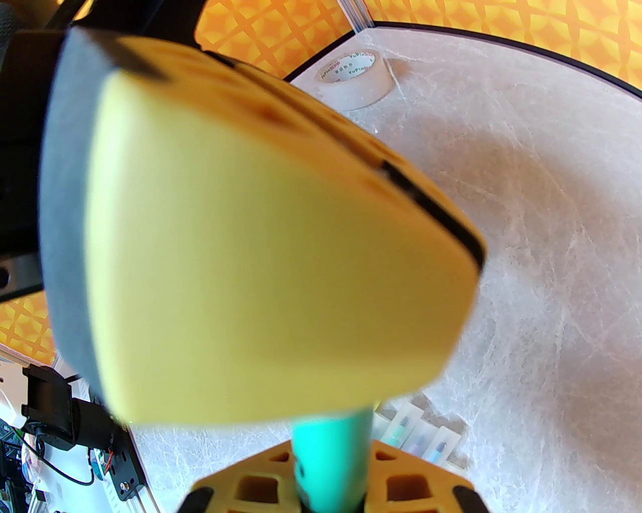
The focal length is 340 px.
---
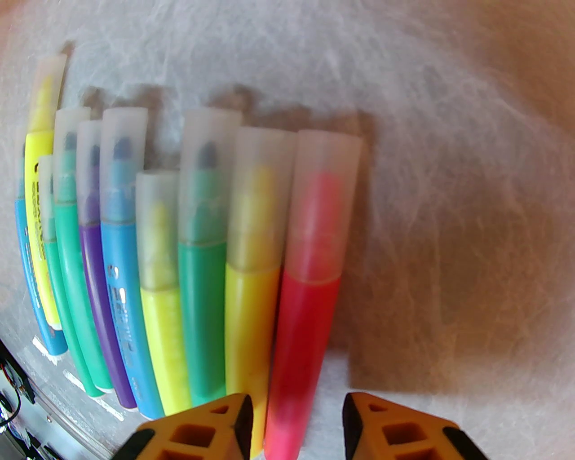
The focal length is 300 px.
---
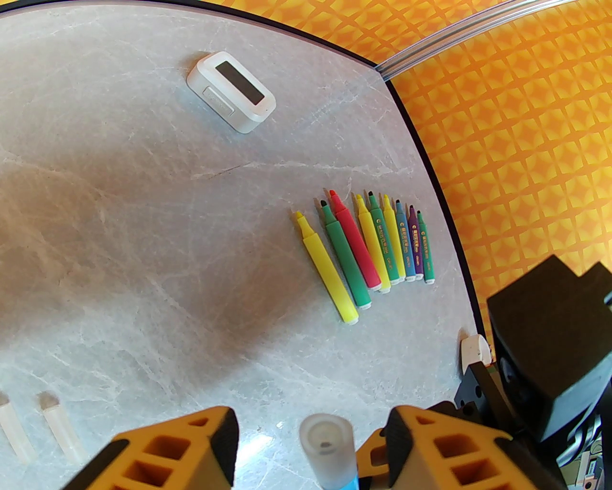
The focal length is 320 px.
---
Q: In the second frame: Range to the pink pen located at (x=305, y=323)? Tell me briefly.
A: Around 7.7 centimeters.
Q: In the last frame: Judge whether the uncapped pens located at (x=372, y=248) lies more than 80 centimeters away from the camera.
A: no
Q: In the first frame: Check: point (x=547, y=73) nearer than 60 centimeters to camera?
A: yes
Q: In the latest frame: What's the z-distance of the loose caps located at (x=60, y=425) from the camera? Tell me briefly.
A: That's 12.5 centimeters.
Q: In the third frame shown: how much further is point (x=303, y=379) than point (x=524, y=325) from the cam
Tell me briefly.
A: Just about 19.6 centimeters.
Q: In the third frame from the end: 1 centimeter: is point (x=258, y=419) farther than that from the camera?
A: yes
